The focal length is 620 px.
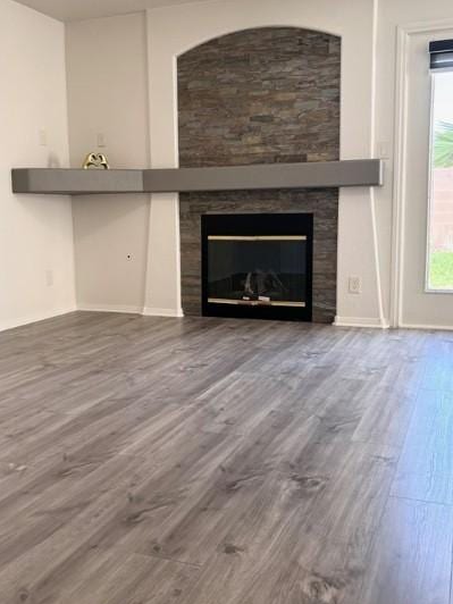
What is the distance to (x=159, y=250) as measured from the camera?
207 inches

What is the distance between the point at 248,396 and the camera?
300 centimetres

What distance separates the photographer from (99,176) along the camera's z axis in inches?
194

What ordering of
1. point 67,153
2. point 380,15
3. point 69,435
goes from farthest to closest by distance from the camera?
point 67,153 > point 380,15 > point 69,435

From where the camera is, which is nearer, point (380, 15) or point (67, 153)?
point (380, 15)

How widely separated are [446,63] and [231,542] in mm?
3851

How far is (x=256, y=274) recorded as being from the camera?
5.11 m

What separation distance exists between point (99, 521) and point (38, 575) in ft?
0.94

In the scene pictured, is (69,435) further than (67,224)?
No

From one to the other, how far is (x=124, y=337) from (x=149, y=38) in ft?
8.28

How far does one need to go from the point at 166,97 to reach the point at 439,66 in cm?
212

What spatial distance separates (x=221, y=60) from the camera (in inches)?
193

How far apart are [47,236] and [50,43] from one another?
1656 mm

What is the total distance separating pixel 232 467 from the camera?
7.18ft

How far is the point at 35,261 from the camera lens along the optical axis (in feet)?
16.8

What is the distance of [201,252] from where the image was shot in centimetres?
517

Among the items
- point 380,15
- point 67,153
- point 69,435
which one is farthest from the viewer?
point 67,153

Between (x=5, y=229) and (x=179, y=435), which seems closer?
(x=179, y=435)

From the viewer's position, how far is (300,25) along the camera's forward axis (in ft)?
15.1

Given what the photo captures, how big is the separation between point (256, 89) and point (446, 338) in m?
2.36

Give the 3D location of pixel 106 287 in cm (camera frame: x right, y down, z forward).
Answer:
(-109, -13, 556)

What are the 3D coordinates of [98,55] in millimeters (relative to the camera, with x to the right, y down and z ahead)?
(-1117, -2150, 5287)

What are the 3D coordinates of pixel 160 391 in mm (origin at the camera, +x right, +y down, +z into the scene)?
(-331, 445, 3086)
